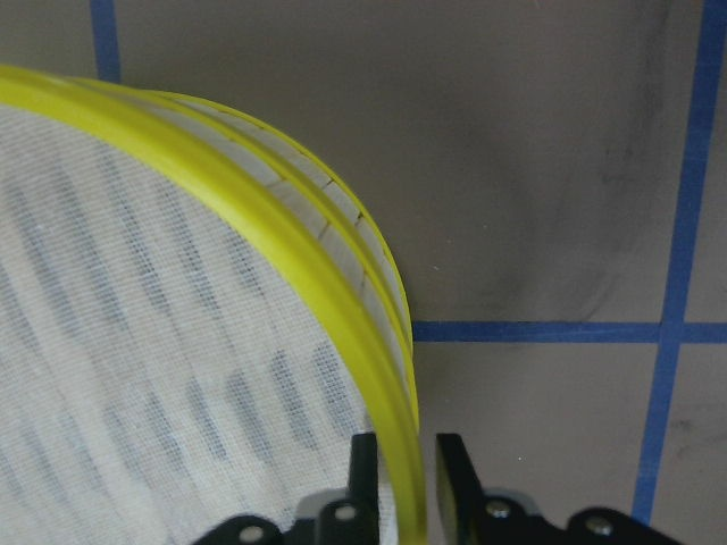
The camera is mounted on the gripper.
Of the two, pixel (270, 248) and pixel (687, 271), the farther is pixel (687, 271).
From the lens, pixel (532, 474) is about 10.1 inches away.
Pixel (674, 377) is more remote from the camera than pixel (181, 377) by 3.4 inches.
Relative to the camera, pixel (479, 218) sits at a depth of 8.8 inches.
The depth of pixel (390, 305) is 6.1 inches.
